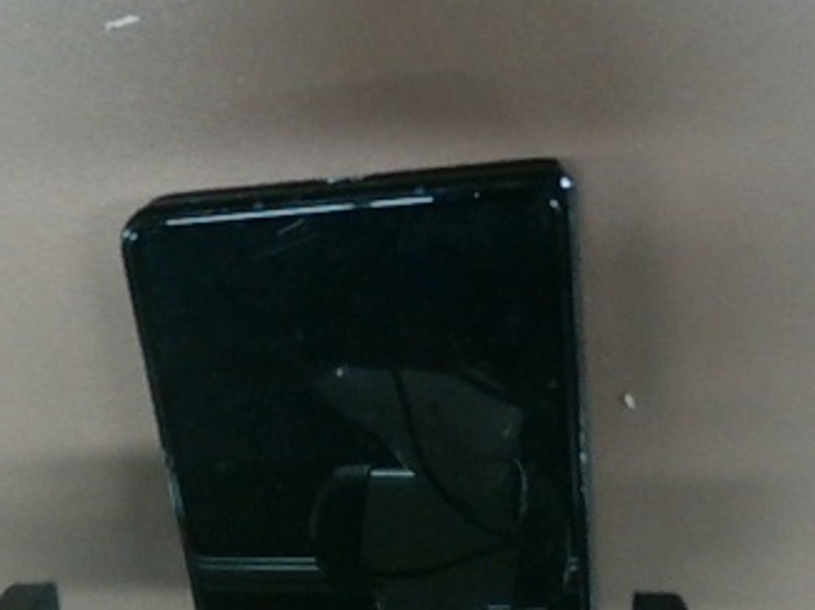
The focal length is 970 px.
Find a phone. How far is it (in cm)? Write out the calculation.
Position in the image: (358, 343)
Edge pixels: (181, 532), (585, 506)
Apparent size = √((585 - 181)² + (532 - 506)²) = 405 px
Actual size ≈ 7.0 cm
Distance from the camera = focal length · actual size / apparent size = 970 · 7.0 / 405 = 16.8 cm
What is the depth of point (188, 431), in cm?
16.1
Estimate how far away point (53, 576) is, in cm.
18.2
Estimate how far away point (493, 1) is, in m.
0.15
